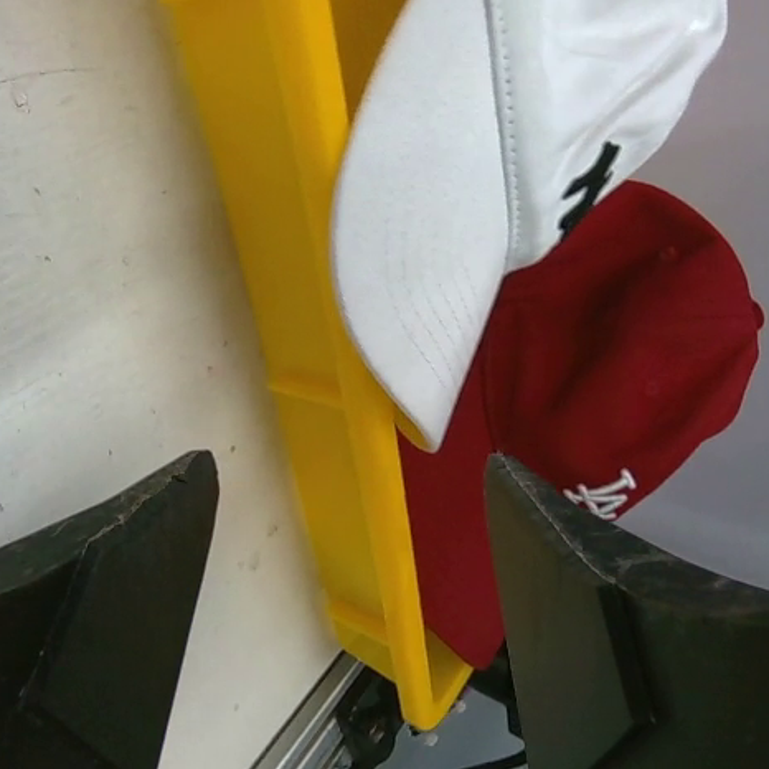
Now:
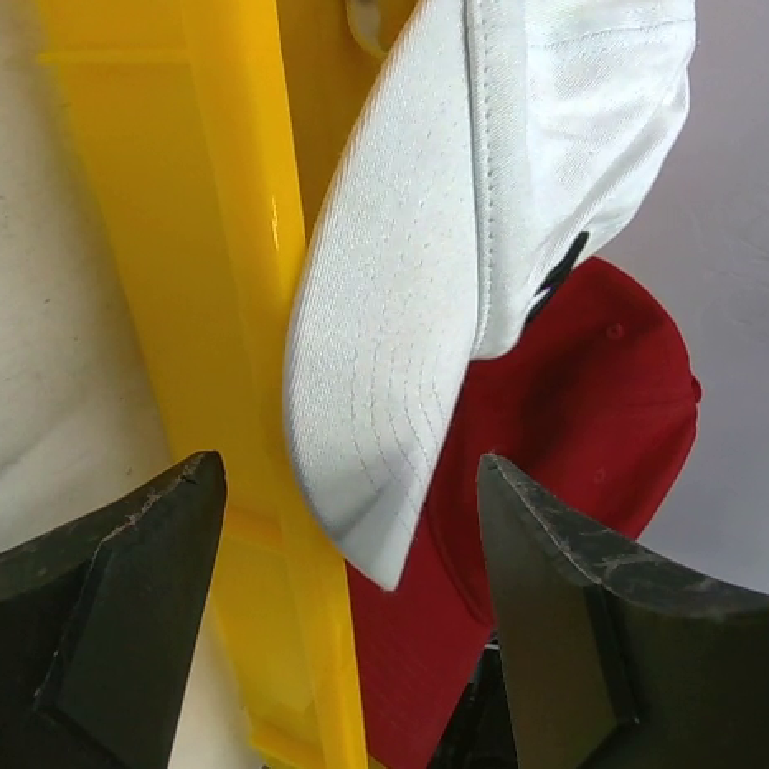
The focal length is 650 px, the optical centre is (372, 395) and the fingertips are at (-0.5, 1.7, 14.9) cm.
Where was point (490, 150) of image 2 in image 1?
[507, 61]
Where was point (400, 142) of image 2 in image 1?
[422, 52]
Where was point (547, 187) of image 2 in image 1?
[566, 96]
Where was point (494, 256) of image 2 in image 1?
[516, 154]
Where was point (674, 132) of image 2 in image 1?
[708, 54]
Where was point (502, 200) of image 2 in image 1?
[521, 105]
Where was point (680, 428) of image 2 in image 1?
[739, 349]
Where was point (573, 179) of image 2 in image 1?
[593, 90]
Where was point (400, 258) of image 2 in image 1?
[425, 146]
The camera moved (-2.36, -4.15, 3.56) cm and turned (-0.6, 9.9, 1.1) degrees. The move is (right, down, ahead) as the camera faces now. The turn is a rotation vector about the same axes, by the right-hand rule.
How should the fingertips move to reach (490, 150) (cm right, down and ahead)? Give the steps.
Same point in image 1: (507, 61)
Lens distortion: small
With the camera's turn undone = (507, 61) rotated by (0.6, -9.9, -1.1) degrees = (387, 58)
Shift in x = 387 - 490 = -103 px
Pixels from centre = 387 - 372 = 15 px
Depth = (focal length * move right - pixels from centre * move ahead) / shift = (650 * (-2.36) - 15 * 3.56) / (-103) = (-1534 - 53.4) / (-103) = -1587.4 / (-103) = 15.4 cm
Right of the camera = (x - centre x) * depth / focal length = (490 - 372) * 15.4 / 650 = 2.8 cm
Down from the camera = (y - centre y) * depth / focal length = (150 - 395) * 15.4 / 650 = -5.8 cm
Offset = (right, down, depth) - fingertips = (2.8, -5.8, 15.4) - (-0.5, 1.7, 14.9) = (3.3, -7.5, 0.5) cm
Would closing now pinch that exact spot? no
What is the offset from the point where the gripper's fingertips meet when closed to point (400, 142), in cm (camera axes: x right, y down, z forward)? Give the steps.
Same point in image 1: (422, 52)
Lens distortion: small
With the camera's turn undone = (422, 52) rotated by (0.6, -9.9, -1.1) degrees = (303, 43)
Shift in y = 43 - 142 = -99 px
Pixels from centre = 43 - 395 = -352 px
Depth = (focal length * move down - pixels from centre * move ahead) / shift = (650 * (-4.15) - (-352) * 3.56) / (-99) = (-2697.5 - (-1253.12)) / (-99) = -1444.38 / (-99) = 14.6 cm
Right of the camera = (x - centre x) * depth / focal length = (400 - 372) * 14.6 / 650 = 0.6 cm
Down from the camera = (y - centre y) * depth / focal length = (142 - 395) * 14.6 / 650 = -5.7 cm
Offset = (right, down, depth) - fingertips = (0.6, -5.7, 14.6) - (-0.5, 1.7, 14.9) = (1.1, -7.4, -0.3) cm
Would closing now pinch that exact spot? no
